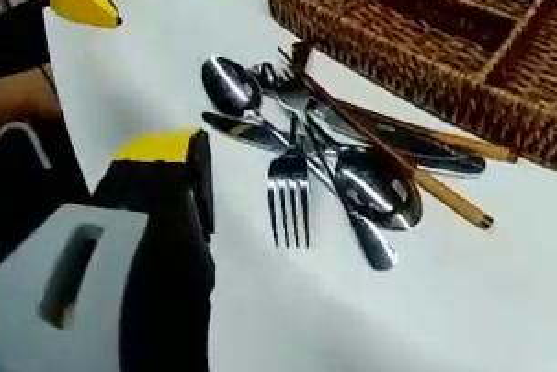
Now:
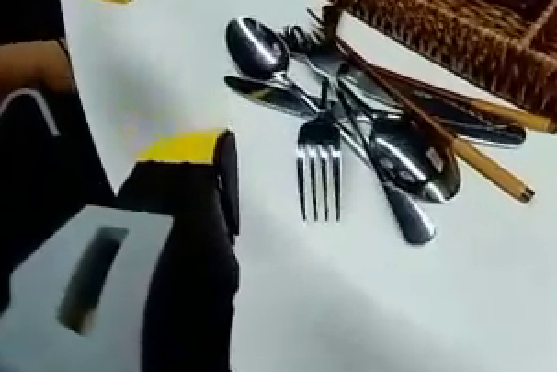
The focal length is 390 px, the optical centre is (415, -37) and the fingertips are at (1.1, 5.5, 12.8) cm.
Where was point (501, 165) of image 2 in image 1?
[460, 195]
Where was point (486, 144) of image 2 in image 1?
[446, 174]
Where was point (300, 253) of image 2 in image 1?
[274, 277]
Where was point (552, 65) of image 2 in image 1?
[506, 99]
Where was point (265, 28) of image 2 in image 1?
[238, 67]
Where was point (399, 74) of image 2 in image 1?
[364, 109]
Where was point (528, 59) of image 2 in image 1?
[484, 94]
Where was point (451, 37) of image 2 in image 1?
[412, 72]
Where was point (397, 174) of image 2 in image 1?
[364, 203]
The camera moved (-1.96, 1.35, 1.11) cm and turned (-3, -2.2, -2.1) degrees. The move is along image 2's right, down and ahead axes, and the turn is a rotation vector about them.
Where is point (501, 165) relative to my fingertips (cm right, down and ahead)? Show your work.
Same point in image 1: (460, 195)
Lens distortion: too large to triangulate
Depth: about 21.0 cm
Right of the camera: about 5.2 cm
Down from the camera: about 12.3 cm
From the fingertips = (right, down, depth) - fingertips = (5.2, 12.3, 21.0) - (1.1, 5.5, 12.8) = (4.1, 6.8, 8.2) cm
Between the fingers? no
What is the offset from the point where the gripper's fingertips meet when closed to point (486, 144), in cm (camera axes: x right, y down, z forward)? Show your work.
Same point in image 1: (446, 174)
Lens distortion: too large to triangulate
Depth: about 22.5 cm
Right of the camera: about 4.5 cm
Down from the camera: about 11.4 cm
From the fingertips = (right, down, depth) - fingertips = (4.5, 11.4, 22.5) - (1.1, 5.5, 12.8) = (3.4, 5.9, 9.7) cm
Between the fingers? no
